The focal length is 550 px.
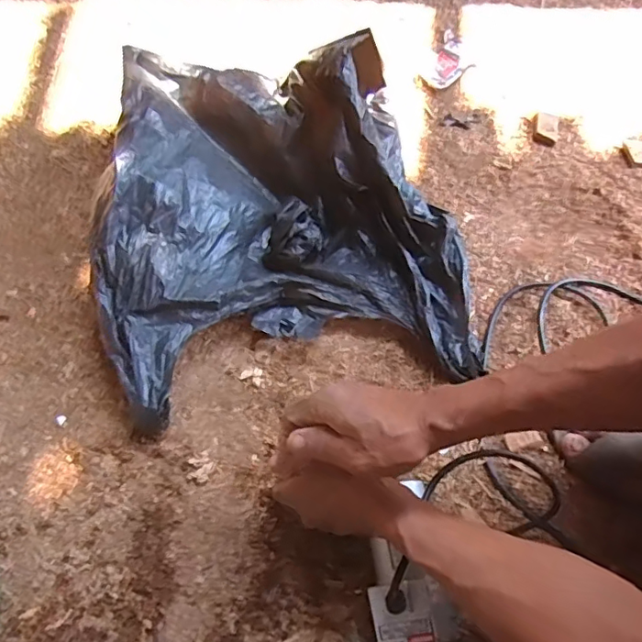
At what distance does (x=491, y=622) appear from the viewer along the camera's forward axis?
1.201ft

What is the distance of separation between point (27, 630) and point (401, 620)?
0.335 meters

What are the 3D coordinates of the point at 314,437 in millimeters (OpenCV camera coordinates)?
(-5, 93, 435)

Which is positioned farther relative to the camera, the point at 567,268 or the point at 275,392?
the point at 567,268

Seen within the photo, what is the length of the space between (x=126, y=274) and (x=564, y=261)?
1.783ft

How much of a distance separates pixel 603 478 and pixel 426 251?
31.2 cm

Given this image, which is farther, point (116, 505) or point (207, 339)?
point (207, 339)

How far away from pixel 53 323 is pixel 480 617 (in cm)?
54.2

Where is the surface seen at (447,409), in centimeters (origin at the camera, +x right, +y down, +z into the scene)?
(9.3, 6.5, 40.4)

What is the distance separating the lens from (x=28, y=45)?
0.840m

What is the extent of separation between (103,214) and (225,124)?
203 millimetres

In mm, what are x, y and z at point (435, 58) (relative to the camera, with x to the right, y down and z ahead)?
(181, -416, 864)

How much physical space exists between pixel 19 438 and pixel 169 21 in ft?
2.257

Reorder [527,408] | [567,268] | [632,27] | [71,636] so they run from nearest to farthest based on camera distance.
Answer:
[527,408], [71,636], [567,268], [632,27]

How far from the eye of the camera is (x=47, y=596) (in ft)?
1.660

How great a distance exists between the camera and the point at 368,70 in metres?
0.700

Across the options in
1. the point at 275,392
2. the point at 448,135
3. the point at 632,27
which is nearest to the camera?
the point at 275,392

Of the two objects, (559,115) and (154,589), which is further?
(559,115)

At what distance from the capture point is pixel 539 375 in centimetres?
37.6

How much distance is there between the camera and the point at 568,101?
862 mm

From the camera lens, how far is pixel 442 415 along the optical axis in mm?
403

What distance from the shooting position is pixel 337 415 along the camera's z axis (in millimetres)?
422

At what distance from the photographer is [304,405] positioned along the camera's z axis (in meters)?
0.448
